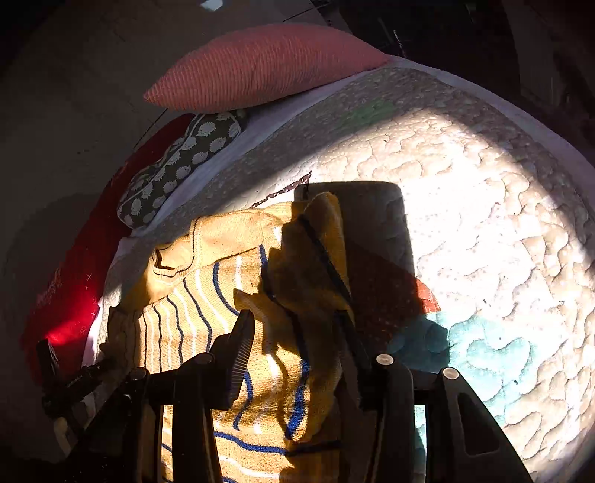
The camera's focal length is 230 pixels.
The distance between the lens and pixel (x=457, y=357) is 8.7 cm.
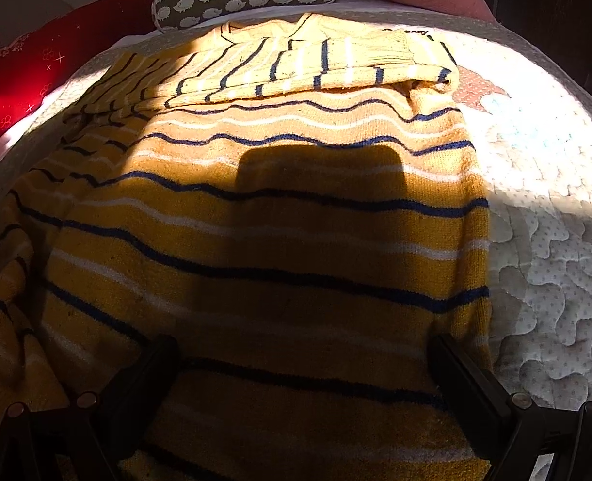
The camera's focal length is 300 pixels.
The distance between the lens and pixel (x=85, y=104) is 24.5 cm.
